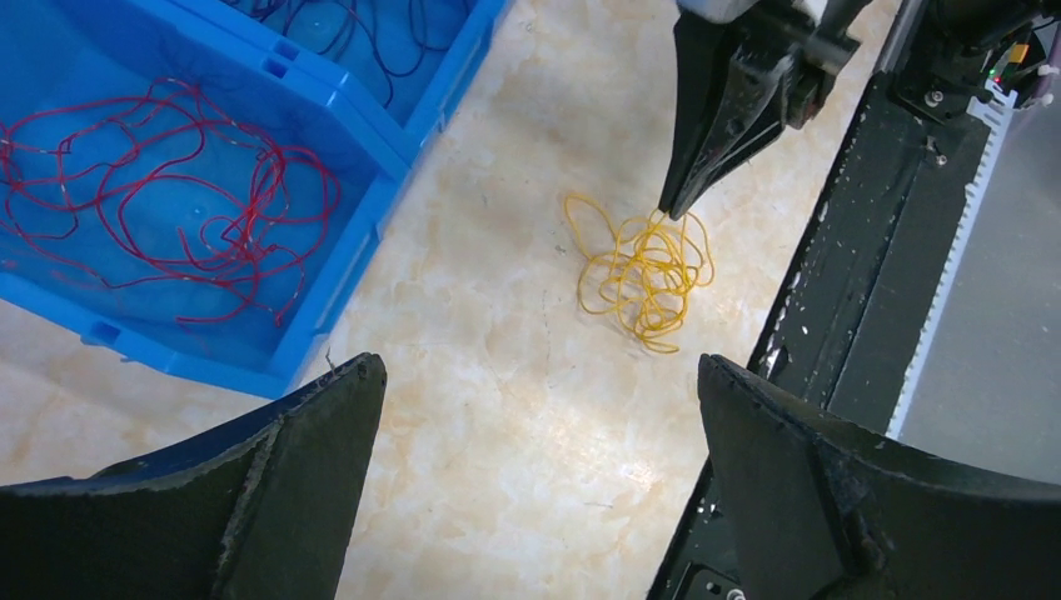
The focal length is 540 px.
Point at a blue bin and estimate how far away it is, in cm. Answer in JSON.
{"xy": [86, 50], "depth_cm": 33.8}
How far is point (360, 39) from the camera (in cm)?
37.5
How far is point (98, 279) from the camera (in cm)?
32.4
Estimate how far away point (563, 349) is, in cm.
38.1
